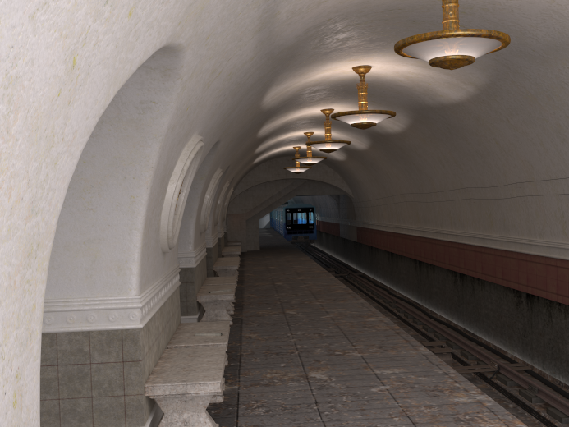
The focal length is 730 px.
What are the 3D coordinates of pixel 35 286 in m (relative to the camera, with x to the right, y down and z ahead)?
(-0.98, 0.29, 2.90)

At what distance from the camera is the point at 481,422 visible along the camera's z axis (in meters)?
6.10

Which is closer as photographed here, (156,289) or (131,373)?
(131,373)

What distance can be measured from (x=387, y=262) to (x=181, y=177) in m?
18.9

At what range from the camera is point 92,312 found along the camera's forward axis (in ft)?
18.9

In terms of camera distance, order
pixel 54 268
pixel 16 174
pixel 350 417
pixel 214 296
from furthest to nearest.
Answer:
1. pixel 214 296
2. pixel 350 417
3. pixel 54 268
4. pixel 16 174

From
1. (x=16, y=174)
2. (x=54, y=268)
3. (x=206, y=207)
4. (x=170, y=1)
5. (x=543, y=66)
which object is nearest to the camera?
(x=16, y=174)

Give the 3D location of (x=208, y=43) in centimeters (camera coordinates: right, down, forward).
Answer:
(-52, -115, 498)

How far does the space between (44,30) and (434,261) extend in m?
16.8

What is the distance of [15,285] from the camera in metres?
2.63

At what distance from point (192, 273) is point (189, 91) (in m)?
6.59

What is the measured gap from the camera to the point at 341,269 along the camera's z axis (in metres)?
31.8

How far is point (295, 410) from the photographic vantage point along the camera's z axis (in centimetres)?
670

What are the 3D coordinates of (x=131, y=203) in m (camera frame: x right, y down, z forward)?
(-1.18, -0.08, 5.68)

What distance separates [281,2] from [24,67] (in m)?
3.90

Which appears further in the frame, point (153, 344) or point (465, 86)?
point (465, 86)

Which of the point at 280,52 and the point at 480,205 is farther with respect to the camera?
the point at 480,205

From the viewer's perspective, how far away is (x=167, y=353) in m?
7.11

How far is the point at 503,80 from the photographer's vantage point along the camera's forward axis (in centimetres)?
977

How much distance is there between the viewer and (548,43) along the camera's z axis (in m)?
7.95

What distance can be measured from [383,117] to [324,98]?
337 centimetres

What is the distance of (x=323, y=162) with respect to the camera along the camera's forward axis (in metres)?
29.8

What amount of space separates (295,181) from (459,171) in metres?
17.5
